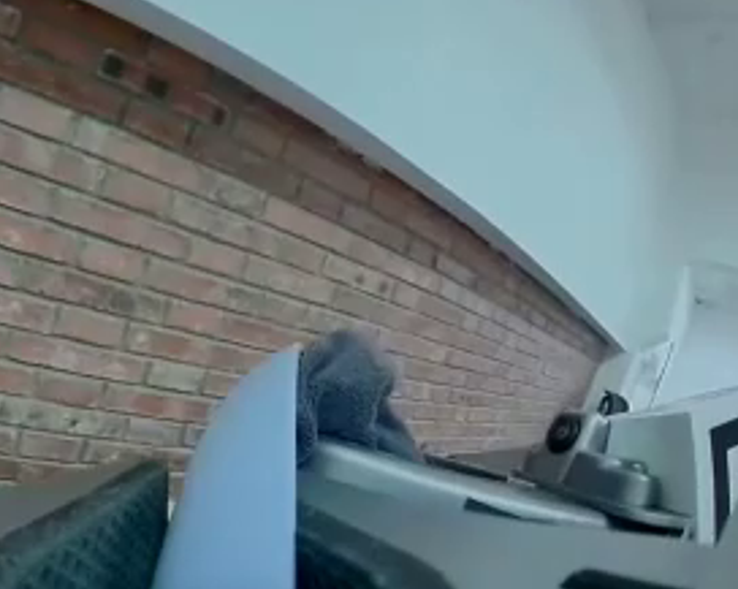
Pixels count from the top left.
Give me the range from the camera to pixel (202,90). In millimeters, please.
600 mm.
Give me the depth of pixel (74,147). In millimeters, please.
470 mm.
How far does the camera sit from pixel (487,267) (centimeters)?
140.6 cm.
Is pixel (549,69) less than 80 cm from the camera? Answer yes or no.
No.
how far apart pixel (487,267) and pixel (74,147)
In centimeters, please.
123.6 cm.
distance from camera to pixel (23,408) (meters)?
0.499 m.
